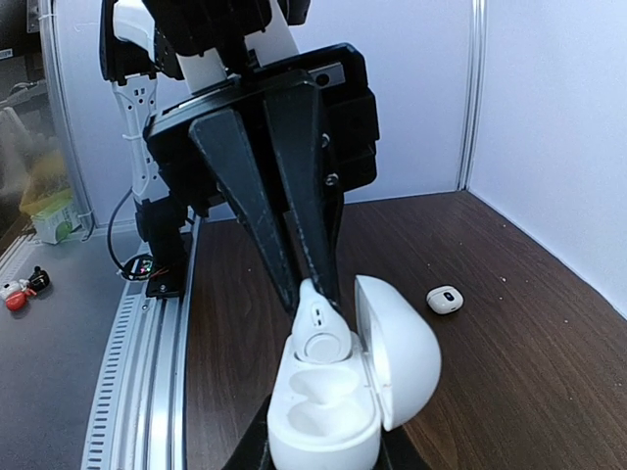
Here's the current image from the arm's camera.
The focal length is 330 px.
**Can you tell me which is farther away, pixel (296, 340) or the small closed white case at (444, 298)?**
The small closed white case at (444, 298)

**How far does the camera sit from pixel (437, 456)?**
Roughly 11.0 inches

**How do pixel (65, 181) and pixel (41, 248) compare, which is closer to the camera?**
Pixel (41, 248)

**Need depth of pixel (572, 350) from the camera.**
Roughly 14.6 inches

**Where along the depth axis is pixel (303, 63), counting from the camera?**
Roughly 5.1 inches

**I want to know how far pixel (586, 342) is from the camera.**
Roughly 14.9 inches

